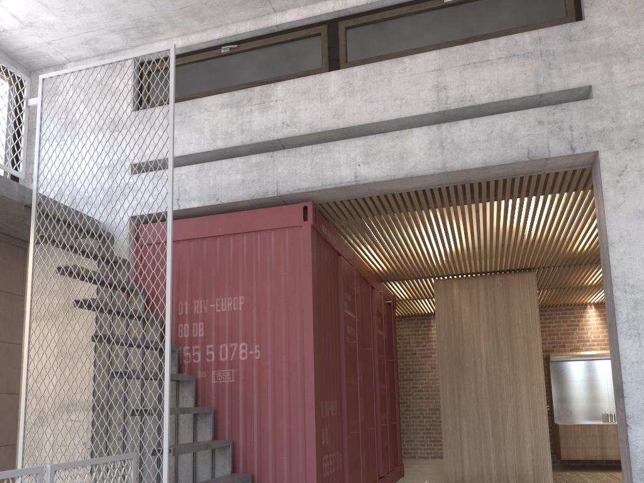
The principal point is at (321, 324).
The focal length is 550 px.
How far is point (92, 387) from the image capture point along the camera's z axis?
17.8 feet

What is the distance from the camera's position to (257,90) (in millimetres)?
5337

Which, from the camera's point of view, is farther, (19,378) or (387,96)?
(19,378)

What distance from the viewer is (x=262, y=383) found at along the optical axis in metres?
5.04

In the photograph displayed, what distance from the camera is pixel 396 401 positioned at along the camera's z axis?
332 inches

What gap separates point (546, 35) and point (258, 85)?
104 inches

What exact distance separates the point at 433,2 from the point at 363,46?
72 cm

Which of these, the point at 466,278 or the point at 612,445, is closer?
the point at 466,278

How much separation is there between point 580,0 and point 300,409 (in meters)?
4.22

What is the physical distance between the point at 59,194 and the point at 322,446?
385 cm

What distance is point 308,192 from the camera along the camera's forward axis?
5.06 metres

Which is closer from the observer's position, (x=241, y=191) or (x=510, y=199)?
(x=241, y=191)

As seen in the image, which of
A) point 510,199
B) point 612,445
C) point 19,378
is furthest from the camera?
point 612,445

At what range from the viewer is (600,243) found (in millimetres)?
4522

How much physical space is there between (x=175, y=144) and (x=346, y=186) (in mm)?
1874

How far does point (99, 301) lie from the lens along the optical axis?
435 centimetres

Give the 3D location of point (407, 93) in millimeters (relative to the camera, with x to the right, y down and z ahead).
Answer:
(755, -2049, 4886)

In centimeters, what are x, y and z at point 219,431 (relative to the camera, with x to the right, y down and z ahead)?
(-95, 99, 510)

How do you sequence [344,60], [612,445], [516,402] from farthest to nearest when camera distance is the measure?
[612,445] → [516,402] → [344,60]

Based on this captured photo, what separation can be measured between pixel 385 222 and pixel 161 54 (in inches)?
116

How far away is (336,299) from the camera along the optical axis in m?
5.93

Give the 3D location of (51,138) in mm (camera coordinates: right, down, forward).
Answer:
(-2951, -2026, 6011)

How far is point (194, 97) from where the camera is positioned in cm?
562
